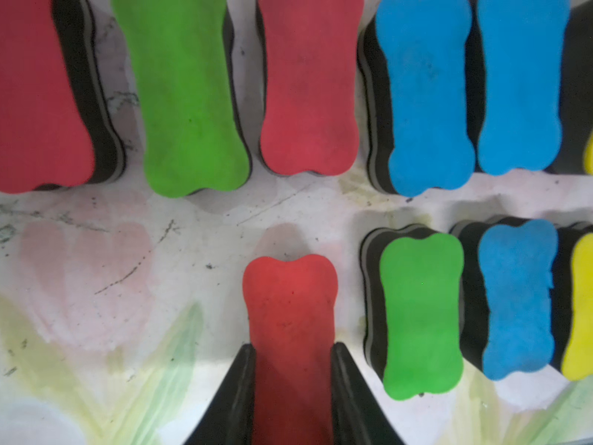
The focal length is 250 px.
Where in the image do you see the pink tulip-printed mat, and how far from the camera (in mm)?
[75,270], 109 mm

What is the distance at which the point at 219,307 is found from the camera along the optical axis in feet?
0.393

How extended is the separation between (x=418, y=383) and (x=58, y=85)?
178 millimetres

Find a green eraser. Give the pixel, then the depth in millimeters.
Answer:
[422, 315], 111 millimeters

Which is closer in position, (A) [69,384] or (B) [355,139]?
(B) [355,139]

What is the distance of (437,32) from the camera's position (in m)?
0.093

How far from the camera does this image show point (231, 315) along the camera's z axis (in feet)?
0.398

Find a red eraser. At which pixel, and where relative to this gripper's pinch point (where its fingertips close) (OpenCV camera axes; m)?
[290, 304], offset (-0.001, -0.020, -0.003)

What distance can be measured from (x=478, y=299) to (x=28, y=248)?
0.200 meters

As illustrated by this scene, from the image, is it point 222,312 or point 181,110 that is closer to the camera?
point 181,110

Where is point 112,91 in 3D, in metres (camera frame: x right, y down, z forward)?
(-0.074, -0.050, 0.098)

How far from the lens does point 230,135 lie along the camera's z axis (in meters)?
0.088

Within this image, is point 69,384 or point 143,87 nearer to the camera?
point 143,87

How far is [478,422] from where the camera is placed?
15.0 cm

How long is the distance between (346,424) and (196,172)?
0.087 m

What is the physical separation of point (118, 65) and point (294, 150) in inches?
3.07

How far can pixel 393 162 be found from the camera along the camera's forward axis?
0.100 meters

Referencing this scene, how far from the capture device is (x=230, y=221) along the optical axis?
0.114 meters

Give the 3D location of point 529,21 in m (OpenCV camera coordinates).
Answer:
(0.091, -0.073, 0.097)

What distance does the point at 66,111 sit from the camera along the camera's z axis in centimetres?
8.0
